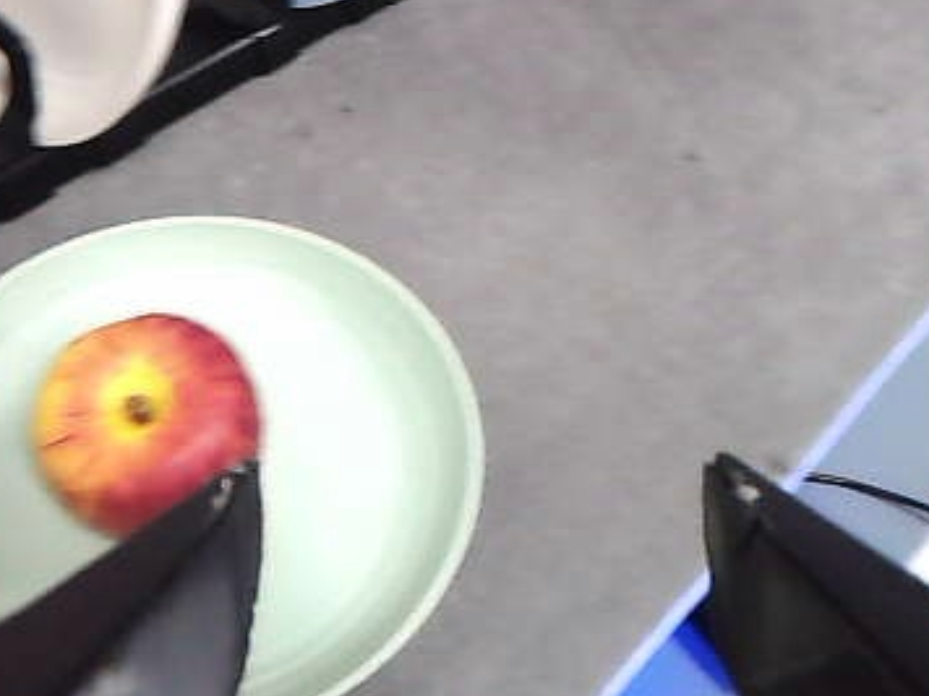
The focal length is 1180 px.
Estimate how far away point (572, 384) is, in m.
0.480
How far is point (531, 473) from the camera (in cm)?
45.3
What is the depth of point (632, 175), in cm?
55.5
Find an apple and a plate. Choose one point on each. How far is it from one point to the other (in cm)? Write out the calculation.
Apple: at (147, 413), depth ~ 39.8 cm
Plate: at (364, 387), depth ~ 45.7 cm
Offset in the image plane ~ 6.7 cm
Depth offset = 45.7 - 39.8 = 5.9 cm
Straight-line distance = sqrt(offset in the image plane**2 + depth offset**2) = sqrt(6.7**2 + 5.9**2) = 8.9 cm
